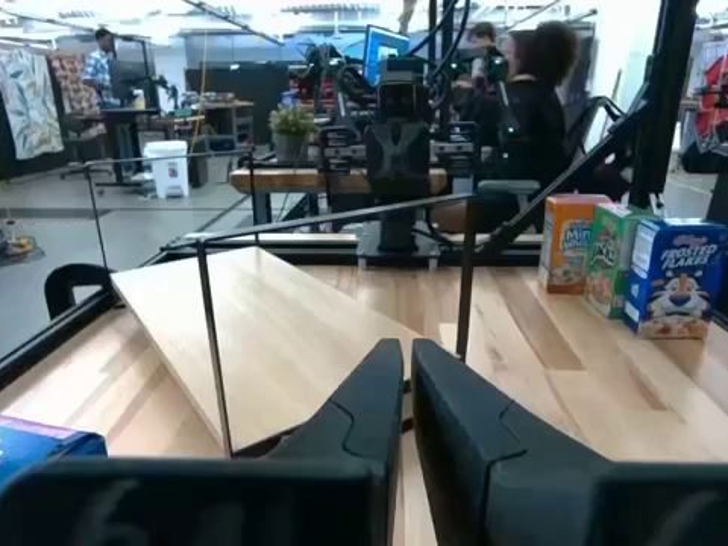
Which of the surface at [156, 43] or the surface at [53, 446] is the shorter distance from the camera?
surface at [53, 446]
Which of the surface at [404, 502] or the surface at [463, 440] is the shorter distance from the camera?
surface at [463, 440]
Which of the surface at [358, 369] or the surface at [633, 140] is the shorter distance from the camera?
surface at [358, 369]
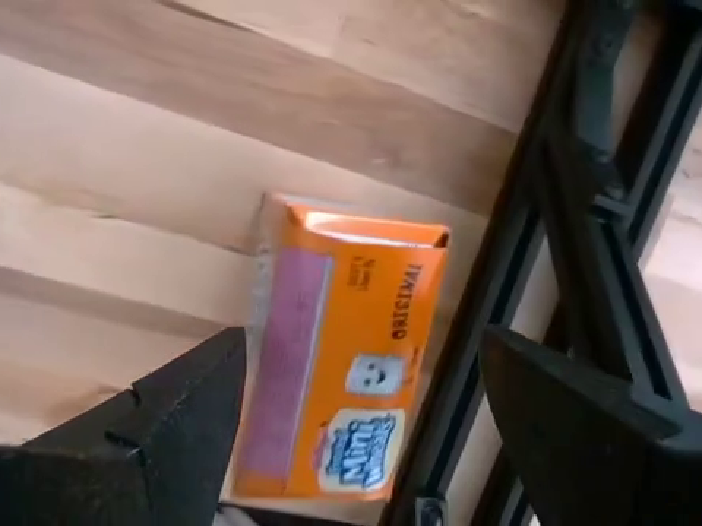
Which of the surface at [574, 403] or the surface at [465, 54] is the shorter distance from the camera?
surface at [574, 403]
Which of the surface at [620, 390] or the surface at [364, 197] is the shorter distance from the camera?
surface at [620, 390]
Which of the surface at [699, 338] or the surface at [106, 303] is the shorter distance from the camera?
surface at [106, 303]
